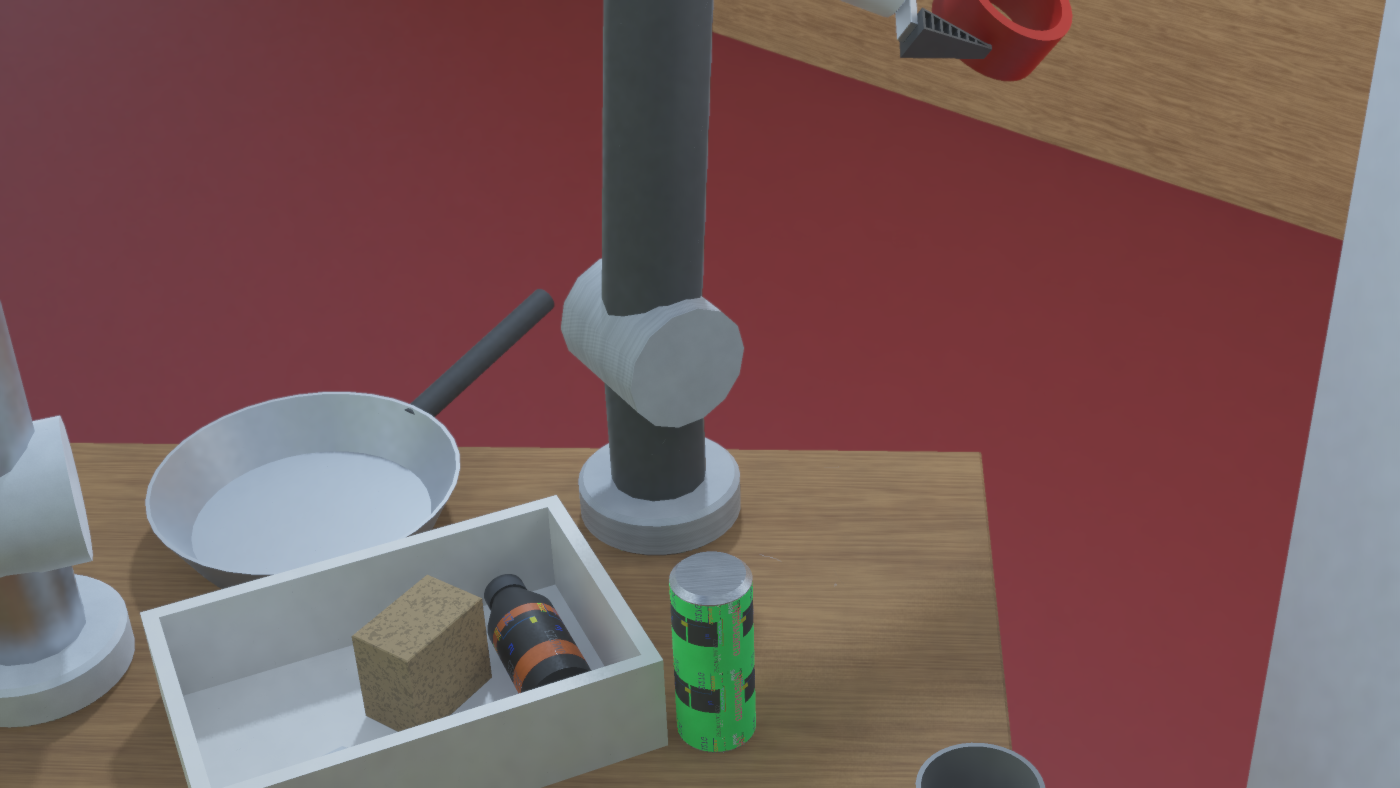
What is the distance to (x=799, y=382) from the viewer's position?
321.0 cm

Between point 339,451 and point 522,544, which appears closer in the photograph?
point 522,544

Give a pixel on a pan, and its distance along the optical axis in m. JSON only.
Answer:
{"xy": [317, 472], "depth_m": 1.509}

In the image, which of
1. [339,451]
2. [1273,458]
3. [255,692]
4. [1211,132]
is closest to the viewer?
[255,692]

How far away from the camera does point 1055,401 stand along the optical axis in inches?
123.38

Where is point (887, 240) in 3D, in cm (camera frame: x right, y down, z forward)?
(36.6, -30.0, 362.5)

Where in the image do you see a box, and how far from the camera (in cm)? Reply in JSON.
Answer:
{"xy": [422, 655], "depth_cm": 121.6}

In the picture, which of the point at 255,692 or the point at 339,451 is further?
the point at 339,451

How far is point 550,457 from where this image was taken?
152.2 centimetres

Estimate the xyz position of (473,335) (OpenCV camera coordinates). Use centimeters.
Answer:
(-41.2, -10.6, 337.8)

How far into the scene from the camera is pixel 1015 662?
2.592 meters

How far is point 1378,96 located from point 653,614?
2.078 feet

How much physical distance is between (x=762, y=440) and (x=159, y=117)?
1904 millimetres

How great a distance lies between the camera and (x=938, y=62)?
4.080 metres

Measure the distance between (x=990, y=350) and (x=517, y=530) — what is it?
80.64 inches

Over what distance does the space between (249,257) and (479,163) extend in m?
0.568

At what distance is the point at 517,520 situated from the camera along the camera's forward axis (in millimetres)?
1335

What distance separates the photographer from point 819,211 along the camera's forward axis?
373.6 centimetres

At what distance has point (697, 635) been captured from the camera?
1.172m
